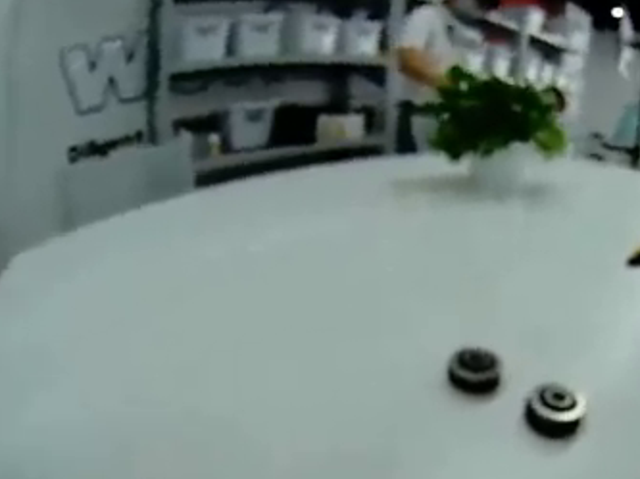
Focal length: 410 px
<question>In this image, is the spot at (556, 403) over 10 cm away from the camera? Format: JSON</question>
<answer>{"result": true}</answer>
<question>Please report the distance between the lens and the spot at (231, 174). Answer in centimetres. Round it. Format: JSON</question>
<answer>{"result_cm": 274}</answer>
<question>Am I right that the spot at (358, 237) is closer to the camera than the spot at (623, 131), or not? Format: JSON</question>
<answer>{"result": true}</answer>
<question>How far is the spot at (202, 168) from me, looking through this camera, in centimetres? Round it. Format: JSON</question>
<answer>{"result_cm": 219}</answer>
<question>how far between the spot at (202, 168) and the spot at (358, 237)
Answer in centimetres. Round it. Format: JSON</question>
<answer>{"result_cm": 177}</answer>
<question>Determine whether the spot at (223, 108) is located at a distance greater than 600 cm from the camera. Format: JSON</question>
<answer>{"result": false}</answer>
